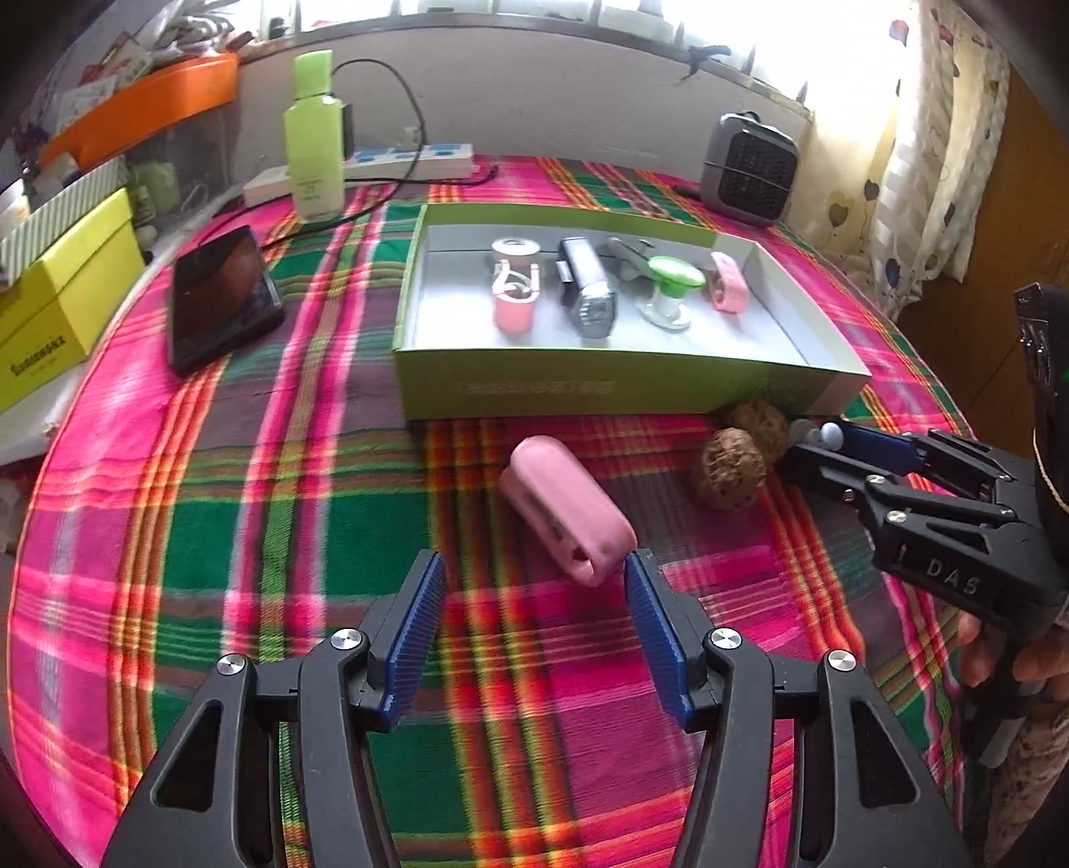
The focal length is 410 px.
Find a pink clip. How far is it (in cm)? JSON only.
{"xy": [568, 511], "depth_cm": 11.7}
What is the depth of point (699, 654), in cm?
6.9
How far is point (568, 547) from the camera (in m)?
0.120
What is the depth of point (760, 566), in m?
0.137
